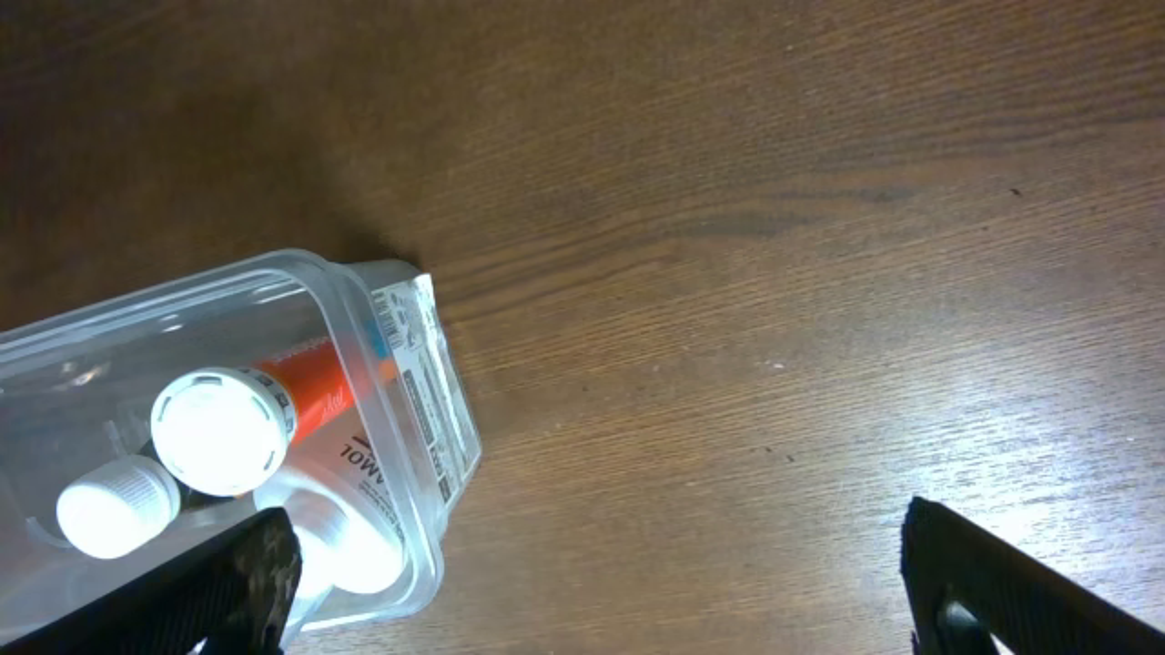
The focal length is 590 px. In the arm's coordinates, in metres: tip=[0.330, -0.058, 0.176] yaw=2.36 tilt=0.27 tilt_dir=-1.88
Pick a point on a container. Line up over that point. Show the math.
Container: at (95, 373)
Where the gripper would land: (629, 327)
Error right in the image ~ -0.291 m
Error up in the image ~ -0.036 m
Image right, in the arm's axes = (cos(yaw), sin(yaw)) = (cos(2.36), sin(2.36)) = (-0.710, 0.704)
Image up, in the arm's axes = (-sin(yaw), cos(yaw)) = (-0.704, -0.710)
Move = error right * image right + error up * image up = -0.291 * (-0.710, 0.704) + (-0.036) * (-0.704, -0.710) = (0.232, -0.179) m
Goal = tip + move = (0.330, -0.058) + (0.232, -0.179) = (0.562, -0.237) m
Length of the move = sqrt(0.232**2 + (-0.179)**2) = 0.293 m
Lined up to begin with (within 0.02 m)? 0.293 >= 0.02, so no
